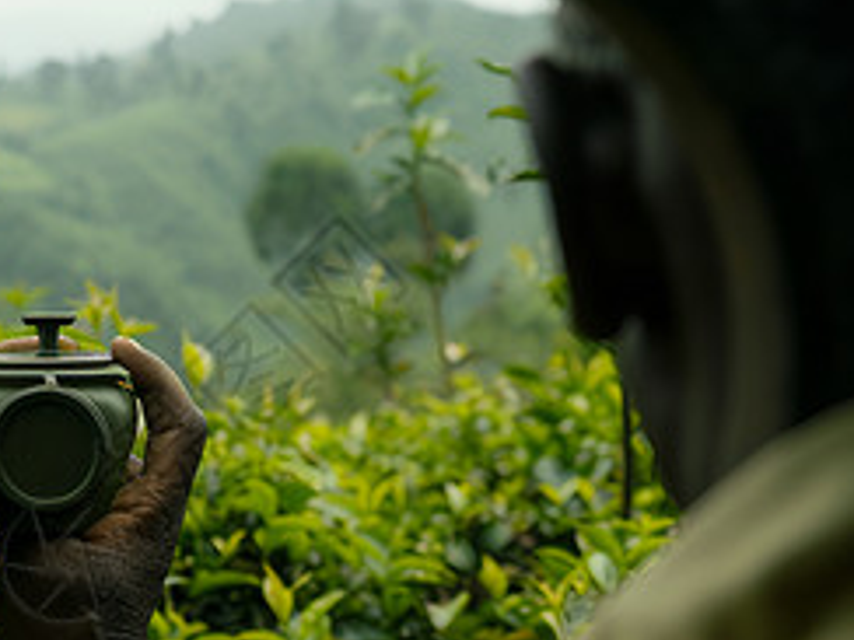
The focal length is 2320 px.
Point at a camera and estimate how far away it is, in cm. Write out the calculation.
Location: (50, 431)
Opposite edges: (36, 316), (61, 533)
Size in pixels = √((61 - 36)² + (533 - 316)²) = 218 px
Actual size ≈ 10.8 cm
Distance = focal length · actual size / size in pixels = 2320 · 10.8 / 218 = 114.9 cm
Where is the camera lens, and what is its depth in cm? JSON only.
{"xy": [47, 449], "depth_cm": 114.9}
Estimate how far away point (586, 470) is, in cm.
164.7
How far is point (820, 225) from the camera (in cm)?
75.1
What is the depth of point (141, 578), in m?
1.21
